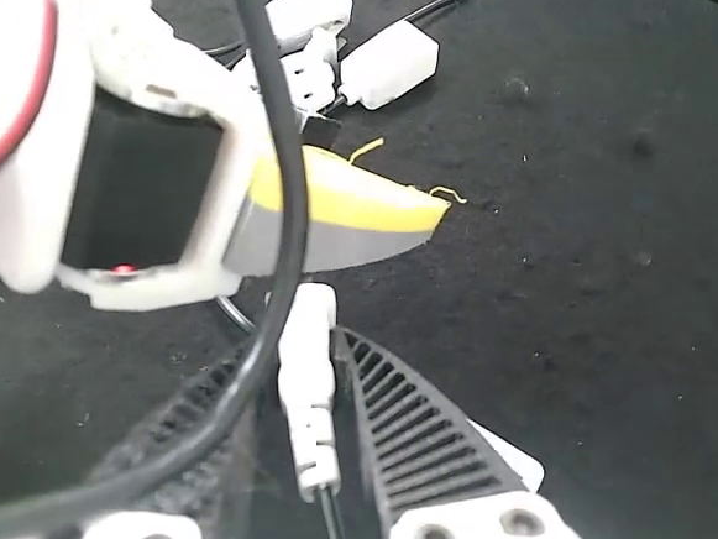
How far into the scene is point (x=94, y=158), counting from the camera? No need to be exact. Depth: 0.10 m.
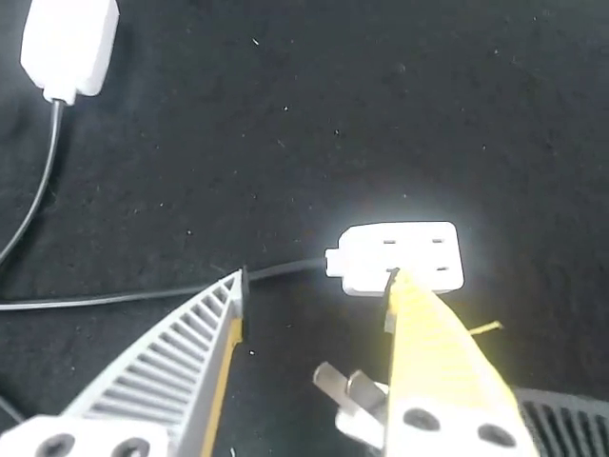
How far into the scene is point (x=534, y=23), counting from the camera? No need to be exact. Depth: 0.28 m.
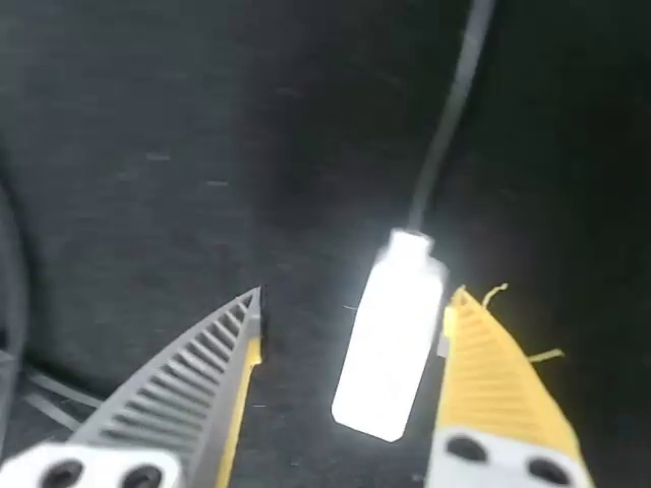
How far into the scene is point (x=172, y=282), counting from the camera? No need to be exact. Depth: 0.14 m.
